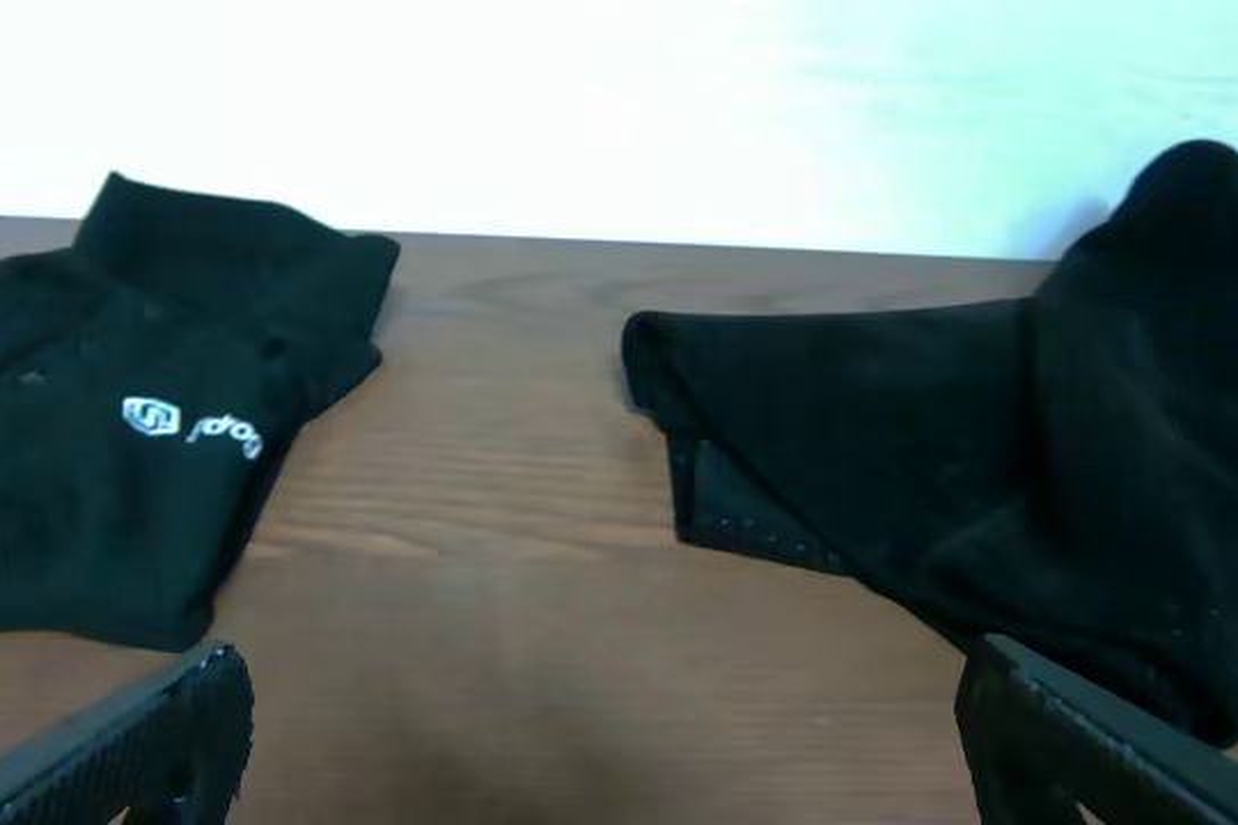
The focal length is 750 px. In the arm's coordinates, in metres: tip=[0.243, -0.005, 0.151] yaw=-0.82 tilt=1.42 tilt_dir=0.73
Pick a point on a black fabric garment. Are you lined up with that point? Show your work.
Black fabric garment: pixel (88, 397)
Spot straight below the gripper: below the image
Error right in the image ≈ -0.213 m
Error up in the image ≈ 0.215 m
Image right, in the arm's axes = (cos(yaw), sin(yaw)) = (cos(-0.82), sin(-0.82)) = (0.682, -0.731)
Image up, in the arm's axes = (-sin(yaw), cos(yaw)) = (0.731, 0.682)
Move = error right × image right + error up × image up = -0.213 × (0.682, -0.731) + 0.215 × (0.731, 0.682) = (0.012, 0.302) m
New position = tip + move = (0.243, -0.005) + (0.012, 0.302) = (0.255, 0.297) m
Distance to move = √(0.012² + 0.302²) = 0.302 m
Lined up (within 0.02 m)? 0.302 ≥ 0.02, so no
